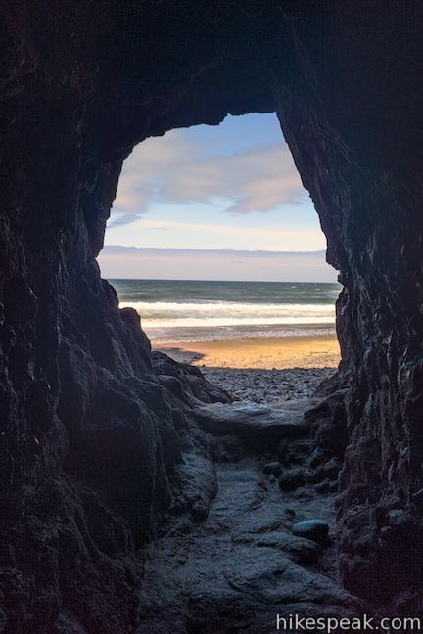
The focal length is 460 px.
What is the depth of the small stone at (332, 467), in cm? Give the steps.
Endpoints: (332, 457), (332, 480)
True span ~ 35.0 cm
Span in pixels = 480 - 457 = 23 px
Depth = focal length * true span / span in pixels = 460 * 35.0 / 23 = 700.0 cm
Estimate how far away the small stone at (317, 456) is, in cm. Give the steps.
Endpoints: (316, 447), (316, 465)
True span ~ 29.2 cm
Span in pixels = 465 - 447 = 18 px
Depth = focal length * true span / span in pixels = 460 * 29.2 / 18 = 746.2 cm
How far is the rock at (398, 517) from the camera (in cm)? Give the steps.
Endpoints: (387, 517), (406, 517)
True span ~ 17.1 cm
Span in pixels = 406 - 387 = 19 px
Depth = focal length * true span / span in pixels = 460 * 17.1 / 19 = 414.0 cm
